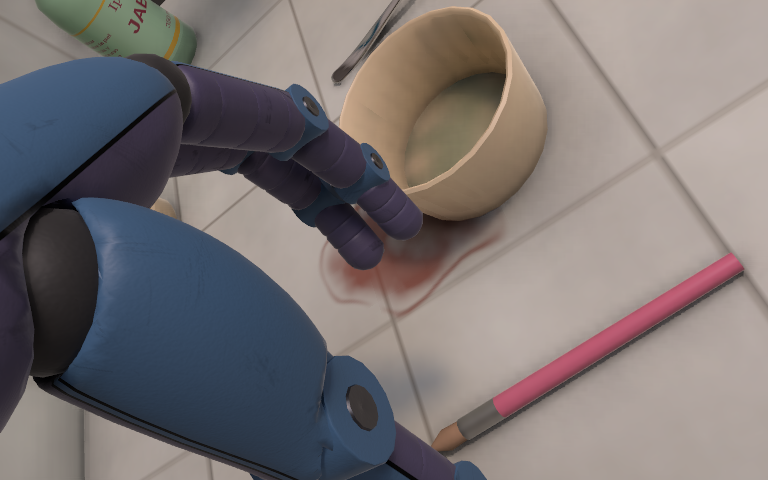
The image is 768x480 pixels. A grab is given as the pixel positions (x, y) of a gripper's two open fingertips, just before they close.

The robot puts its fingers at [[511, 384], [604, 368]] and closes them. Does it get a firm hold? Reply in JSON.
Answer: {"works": false, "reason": "too_narrow"}

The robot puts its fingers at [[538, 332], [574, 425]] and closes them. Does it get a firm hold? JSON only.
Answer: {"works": true}

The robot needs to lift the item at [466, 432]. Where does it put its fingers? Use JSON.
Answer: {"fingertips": [[558, 332], [595, 398]]}

